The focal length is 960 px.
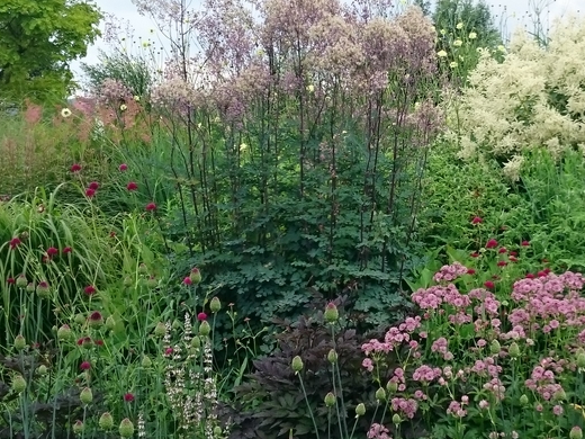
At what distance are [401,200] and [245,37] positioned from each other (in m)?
1.21

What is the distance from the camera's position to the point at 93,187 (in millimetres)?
6433

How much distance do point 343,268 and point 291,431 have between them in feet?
5.03

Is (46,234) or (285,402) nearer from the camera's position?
(285,402)

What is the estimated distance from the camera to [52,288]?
5762 mm

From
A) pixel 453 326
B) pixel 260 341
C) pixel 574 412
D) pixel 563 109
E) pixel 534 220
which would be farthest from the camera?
pixel 563 109

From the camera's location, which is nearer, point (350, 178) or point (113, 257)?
point (350, 178)

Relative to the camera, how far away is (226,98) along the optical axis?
4.92 metres

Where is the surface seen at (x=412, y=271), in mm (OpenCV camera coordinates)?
(636, 278, 5083)

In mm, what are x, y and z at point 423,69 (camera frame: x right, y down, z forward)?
(725, -832, 5272)

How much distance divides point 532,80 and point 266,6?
11.0 feet

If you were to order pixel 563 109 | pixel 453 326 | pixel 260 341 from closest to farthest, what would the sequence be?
pixel 453 326 < pixel 260 341 < pixel 563 109

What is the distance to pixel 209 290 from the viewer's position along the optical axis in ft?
16.3

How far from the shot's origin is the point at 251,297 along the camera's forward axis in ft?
16.6

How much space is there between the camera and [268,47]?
4.99 meters

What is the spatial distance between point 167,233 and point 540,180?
8.60 ft

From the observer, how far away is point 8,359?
13.3 feet

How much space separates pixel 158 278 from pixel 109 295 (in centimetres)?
29

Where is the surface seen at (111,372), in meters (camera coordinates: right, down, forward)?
(-0.80, 0.68, 4.48)

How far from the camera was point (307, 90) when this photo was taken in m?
5.04

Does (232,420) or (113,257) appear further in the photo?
(113,257)

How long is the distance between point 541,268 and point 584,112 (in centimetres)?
340
